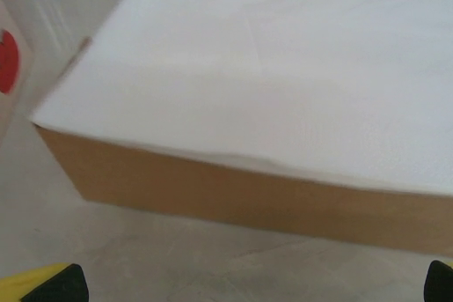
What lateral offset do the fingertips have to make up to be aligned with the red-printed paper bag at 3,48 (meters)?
left: 0.149 meters
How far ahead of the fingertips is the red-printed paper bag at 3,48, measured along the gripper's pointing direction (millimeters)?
142 millimeters
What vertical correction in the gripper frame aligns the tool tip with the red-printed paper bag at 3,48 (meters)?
up: 0.038 meters
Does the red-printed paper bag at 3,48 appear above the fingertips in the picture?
yes
